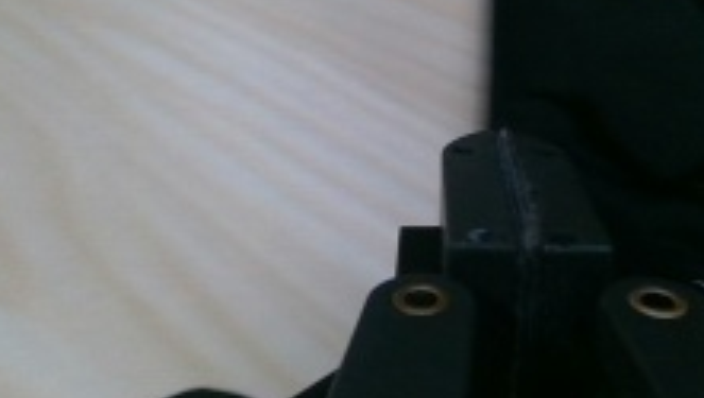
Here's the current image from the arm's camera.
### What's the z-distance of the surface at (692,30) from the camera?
15 centimeters

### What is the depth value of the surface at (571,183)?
9 centimeters

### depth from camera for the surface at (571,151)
14 centimeters

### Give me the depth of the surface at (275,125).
16 centimeters

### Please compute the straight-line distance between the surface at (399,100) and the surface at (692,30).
7 centimeters

